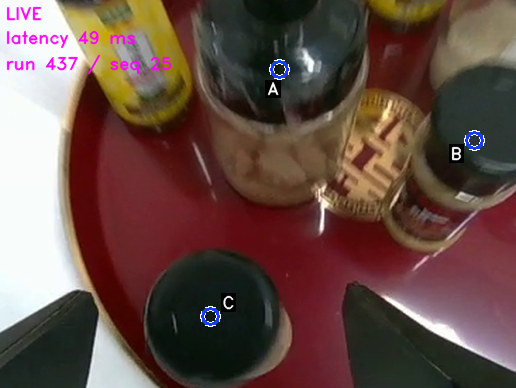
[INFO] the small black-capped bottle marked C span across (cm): 3.7
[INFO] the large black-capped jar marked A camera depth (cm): 17.3
